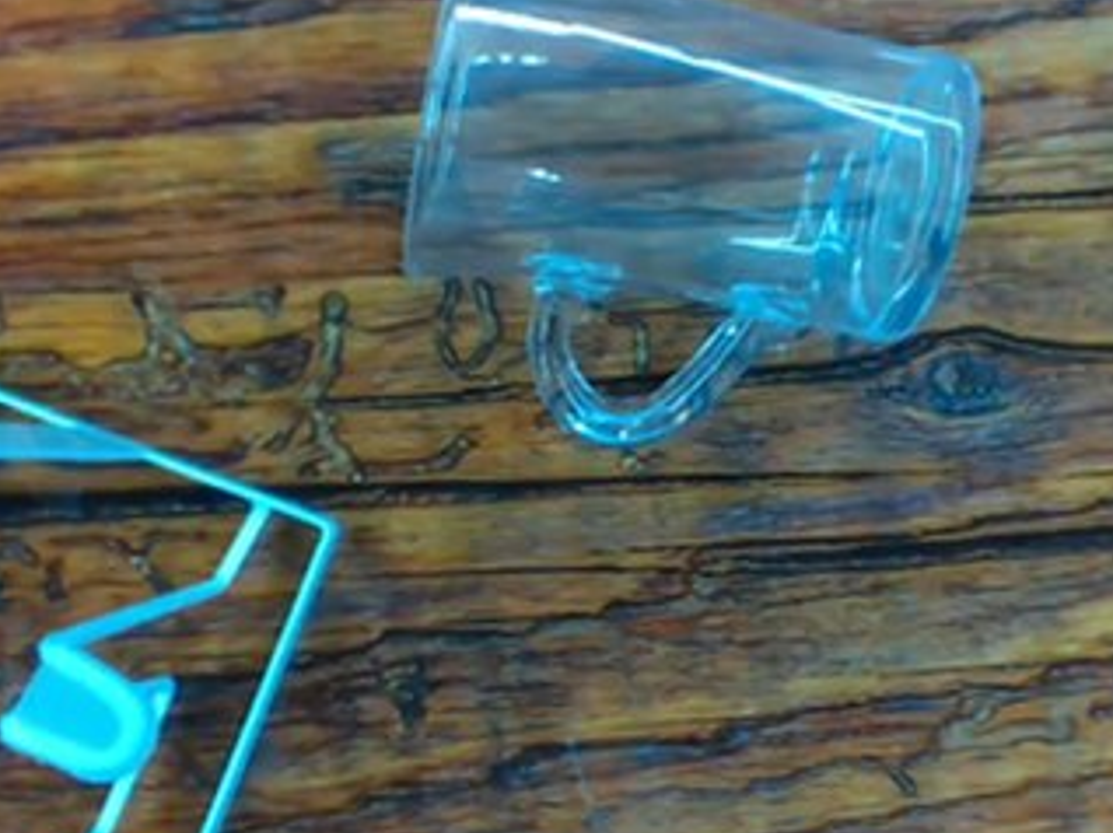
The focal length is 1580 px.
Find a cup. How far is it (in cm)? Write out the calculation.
Location: (687, 148)
Endpoints: (420, 137), (934, 300)
Span in the image = √((934 - 420)² + (300 - 137)²) = 539 px
Physical span ≈ 13.3 cm
Depth = focal length · physical span / span in the image = 1580 · 13.3 / 539 = 39.0 cm
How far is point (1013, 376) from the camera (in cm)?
44.8
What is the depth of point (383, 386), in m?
0.441
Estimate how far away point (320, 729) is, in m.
0.443
